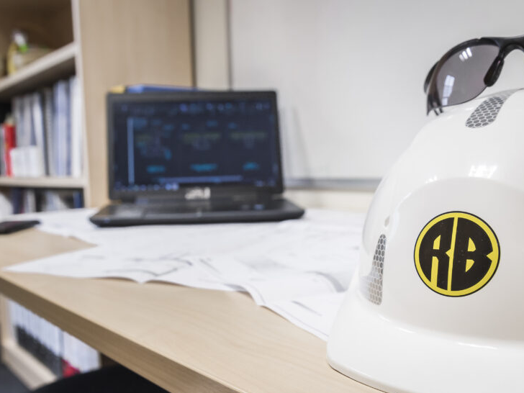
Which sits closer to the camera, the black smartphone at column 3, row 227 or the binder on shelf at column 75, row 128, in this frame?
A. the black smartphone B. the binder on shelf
A. the black smartphone
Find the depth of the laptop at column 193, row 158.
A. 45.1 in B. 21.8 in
A. 45.1 in
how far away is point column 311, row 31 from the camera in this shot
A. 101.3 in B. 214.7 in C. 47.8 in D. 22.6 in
C. 47.8 in
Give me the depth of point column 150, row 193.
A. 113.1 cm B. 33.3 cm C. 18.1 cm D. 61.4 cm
A. 113.1 cm
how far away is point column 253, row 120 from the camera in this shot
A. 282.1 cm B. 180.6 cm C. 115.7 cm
C. 115.7 cm
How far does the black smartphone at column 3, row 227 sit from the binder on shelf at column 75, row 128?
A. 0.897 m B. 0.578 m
B. 0.578 m
